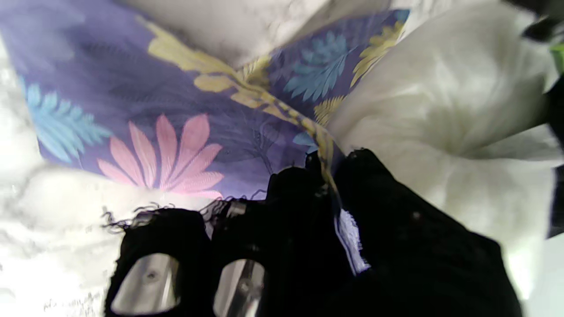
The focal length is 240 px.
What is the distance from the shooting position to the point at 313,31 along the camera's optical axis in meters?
0.201

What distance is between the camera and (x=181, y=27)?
0.144 metres

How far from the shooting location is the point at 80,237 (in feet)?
0.558

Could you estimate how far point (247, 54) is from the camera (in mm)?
183

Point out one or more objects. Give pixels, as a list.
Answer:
- pillowcase (176, 110)
- pillow (440, 132)

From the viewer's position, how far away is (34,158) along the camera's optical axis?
131 millimetres

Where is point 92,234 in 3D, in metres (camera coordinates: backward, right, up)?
(-0.174, -0.135, -0.054)

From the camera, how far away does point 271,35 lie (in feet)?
0.615

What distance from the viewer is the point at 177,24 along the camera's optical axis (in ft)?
0.465

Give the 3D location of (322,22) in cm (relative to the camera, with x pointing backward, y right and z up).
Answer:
(-20.5, 3.9, 11.8)

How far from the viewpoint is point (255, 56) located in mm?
188
